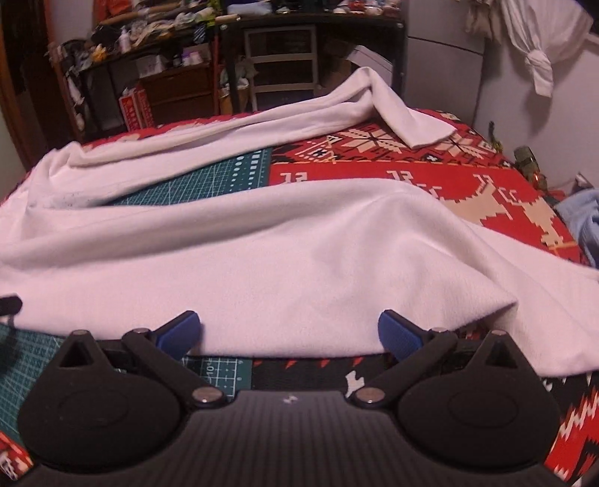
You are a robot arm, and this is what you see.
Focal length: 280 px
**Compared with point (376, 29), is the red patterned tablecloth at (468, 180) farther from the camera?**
no

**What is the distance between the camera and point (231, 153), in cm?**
31.5

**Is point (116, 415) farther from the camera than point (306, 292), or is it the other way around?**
point (306, 292)

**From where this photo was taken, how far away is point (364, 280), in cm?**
16.6

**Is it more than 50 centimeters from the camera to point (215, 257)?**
no

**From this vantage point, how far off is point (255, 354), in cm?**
14.5

